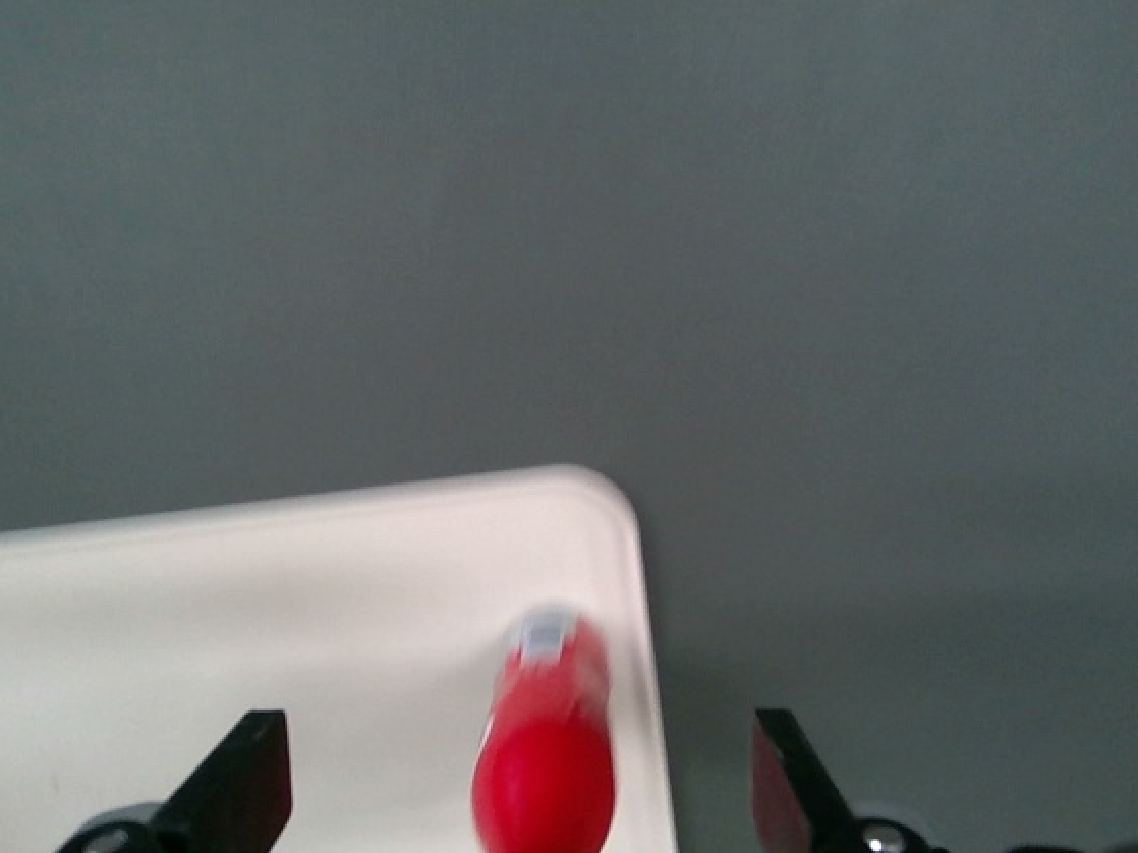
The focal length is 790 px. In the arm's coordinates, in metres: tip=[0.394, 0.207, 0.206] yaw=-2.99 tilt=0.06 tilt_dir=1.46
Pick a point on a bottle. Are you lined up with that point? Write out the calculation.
Bottle: pixel (548, 770)
Where the gripper would land: (549, 483)
Offset right in the picture ≈ 0.002 m
Offset up in the picture ≈ -0.067 m
Picture right, in the arm's axes = (cos(yaw), sin(yaw)) = (cos(-2.99), sin(-2.99)) = (-0.989, -0.151)
Picture up, in the arm's axes = (-sin(yaw), cos(yaw)) = (0.151, -0.989)
Move = offset right × picture right + offset up × picture up = 0.002 × (-0.989, -0.151) + (-0.067) × (0.151, -0.989) = (-0.012, 0.066) m
Goal = tip + move = (0.394, 0.207) + (-0.012, 0.066) = (0.382, 0.273) m
Distance to move = √((-0.012)² + 0.066²) = 0.067 m
Lined up (within 0.02 m)? 0.067 ≥ 0.02, so no
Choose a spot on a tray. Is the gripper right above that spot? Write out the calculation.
Tray: pixel (208, 617)
Where the gripper would land: (549, 483)
Offset right in the picture ≈ -0.168 m
Offset up in the picture ≈ -0.064 m
Picture right, in the arm's axes = (cos(yaw), sin(yaw)) = (cos(-2.99), sin(-2.99)) = (-0.989, -0.151)
Picture up, in the arm's axes = (-sin(yaw), cos(yaw)) = (0.151, -0.989)
Move = offset right × picture right + offset up × picture up = -0.168 × (-0.989, -0.151) + (-0.064) × (0.151, -0.989) = (0.156, 0.089) m
Goal = tip + move = (0.394, 0.207) + (0.156, 0.089) = (0.550, 0.296) m
Distance to move = √(0.156² + 0.089²) = 0.180 m
Lined up (within 0.02 m)? 0.180 ≥ 0.02, so no
